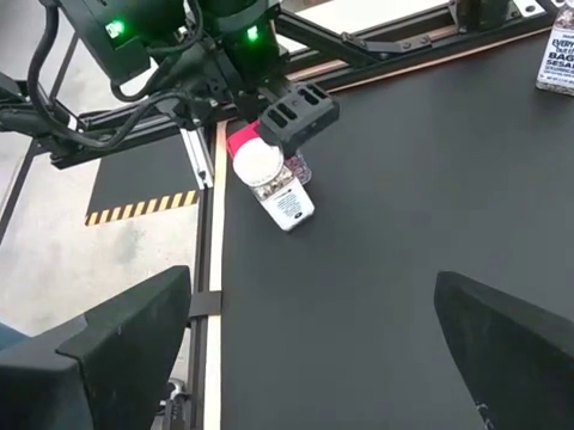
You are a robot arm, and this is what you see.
point (145, 245) ↔ point (535, 40) distance (cm) ... 149.2
point (145, 245) observed depth (cm) ... 160.7
closer one (point (304, 103), point (206, 410)) ... point (304, 103)
